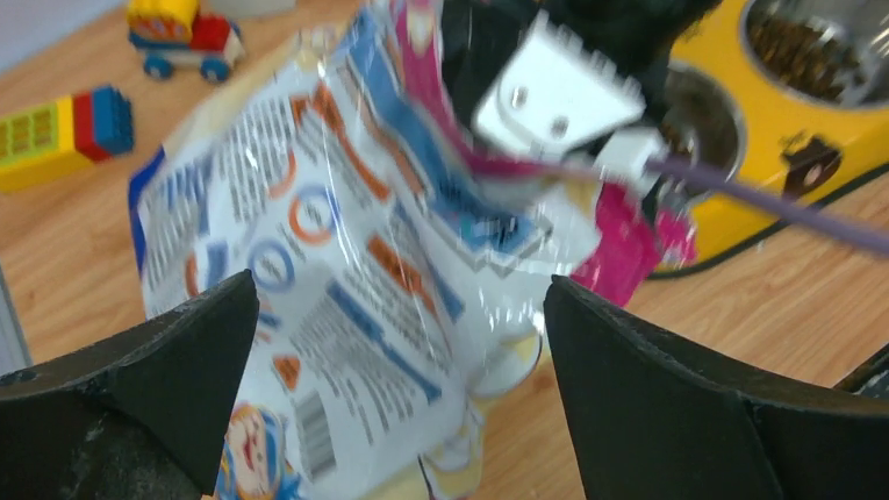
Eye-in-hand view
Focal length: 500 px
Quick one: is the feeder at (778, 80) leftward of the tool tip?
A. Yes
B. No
B.
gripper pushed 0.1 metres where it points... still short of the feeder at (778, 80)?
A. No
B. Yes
B.
